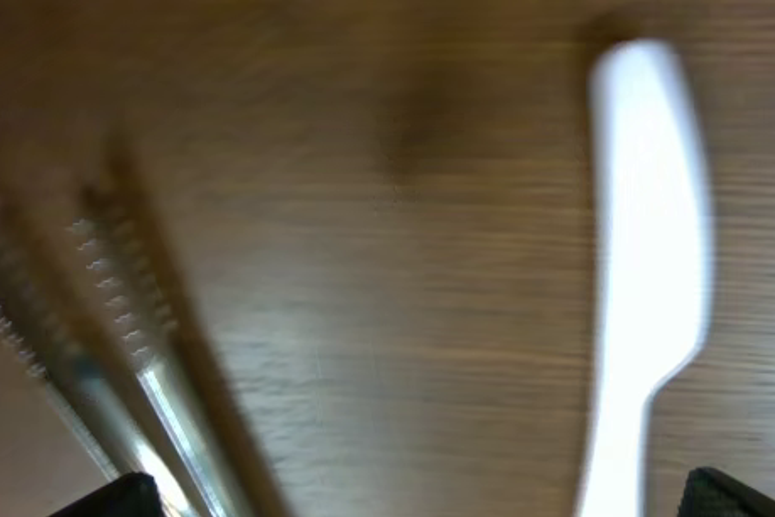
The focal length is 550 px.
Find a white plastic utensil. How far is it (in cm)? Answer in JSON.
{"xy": [654, 225], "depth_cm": 11.9}
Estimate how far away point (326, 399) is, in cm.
15.8
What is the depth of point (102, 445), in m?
0.183
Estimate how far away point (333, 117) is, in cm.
11.9
